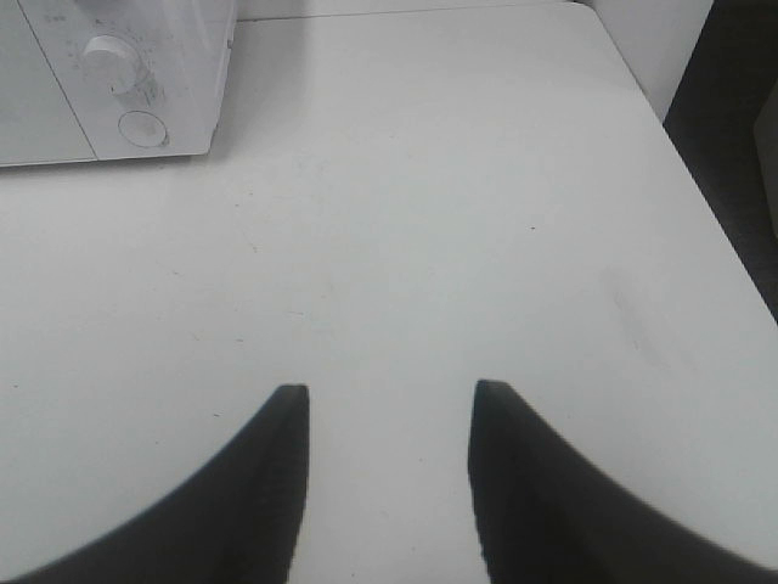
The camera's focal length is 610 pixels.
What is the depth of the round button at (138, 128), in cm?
46.4
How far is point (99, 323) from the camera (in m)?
0.432
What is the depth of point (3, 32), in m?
0.417
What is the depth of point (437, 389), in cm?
39.7
